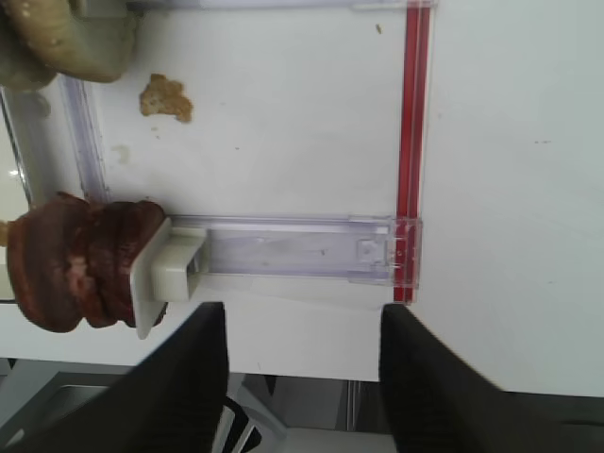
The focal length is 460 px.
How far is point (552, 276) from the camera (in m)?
0.237
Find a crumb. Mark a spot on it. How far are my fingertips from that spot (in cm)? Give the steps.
Where the fingertips would meet: at (303, 339), depth: about 11.9 cm
Crumb: at (162, 98), depth: about 22.4 cm
Forward = object depth - fingertip depth = 22.4 - 11.9 = 10.5 cm
Right of the fingertips: about -6.8 cm
Down from the fingertips: about -8.8 cm
Distance = sqrt(forward^2 + right^2 + down^2) = sqrt(10.5^2 + (-6.8)^2 + (-8.8)^2) = 15.3 cm
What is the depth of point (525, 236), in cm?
23.1
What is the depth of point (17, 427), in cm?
44.2
